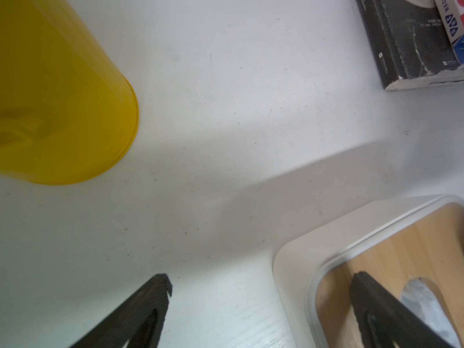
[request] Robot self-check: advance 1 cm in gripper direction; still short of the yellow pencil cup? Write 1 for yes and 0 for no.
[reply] 1
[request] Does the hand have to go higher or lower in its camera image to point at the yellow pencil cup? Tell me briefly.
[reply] Move the hand up.
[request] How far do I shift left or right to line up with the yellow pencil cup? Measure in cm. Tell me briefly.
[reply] Around 8.4 cm to the left.
